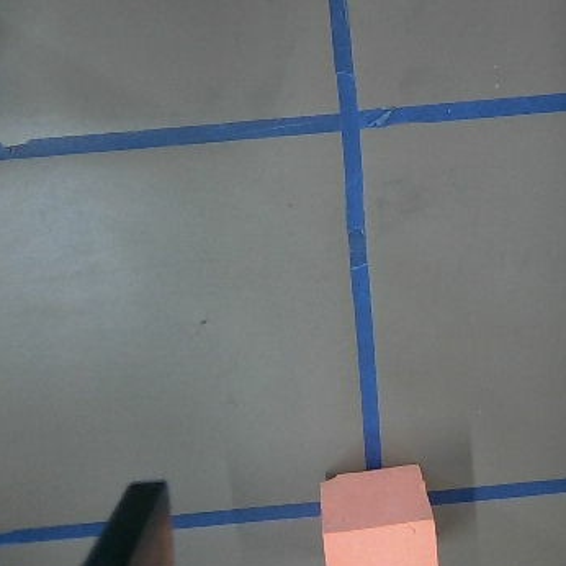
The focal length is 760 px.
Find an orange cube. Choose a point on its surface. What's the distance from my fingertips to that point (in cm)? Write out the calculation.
Where the fingertips would meet: pixel (396, 494), depth ~ 16.0 cm
Orange cube: pixel (378, 522), depth ~ 41.5 cm
Ahead = object depth - fingertip depth = 41.5 - 16.0 = 25.5 cm
Right of the fingertips ~ 0.9 cm
Down from the fingertips ~ 10.7 cm
Total distance = sqrt(ahead**2 + right**2 + down**2) = sqrt(25.5**2 + 0.9**2 + 10.7**2) = 27.7 cm
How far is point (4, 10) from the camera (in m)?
0.40
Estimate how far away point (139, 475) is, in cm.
46.1
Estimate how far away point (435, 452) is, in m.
0.47
